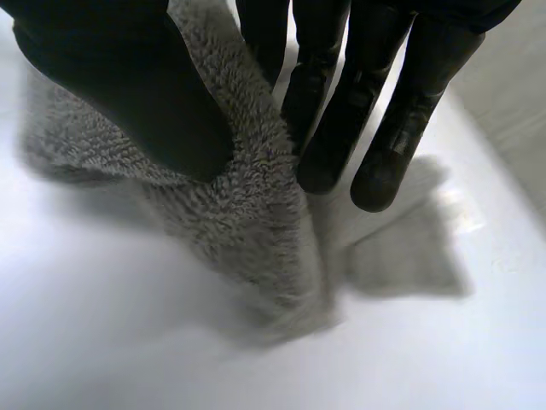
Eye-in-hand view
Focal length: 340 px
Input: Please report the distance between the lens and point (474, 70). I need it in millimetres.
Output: 607 mm.
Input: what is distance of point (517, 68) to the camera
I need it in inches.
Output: Looks like 21.9 in.
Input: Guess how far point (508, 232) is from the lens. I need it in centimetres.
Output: I'd estimate 45.7 cm.
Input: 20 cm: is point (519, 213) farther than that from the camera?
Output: yes
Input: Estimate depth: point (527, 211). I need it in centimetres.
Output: 52.3 cm or so.
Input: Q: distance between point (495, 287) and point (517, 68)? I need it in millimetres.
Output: 396 mm
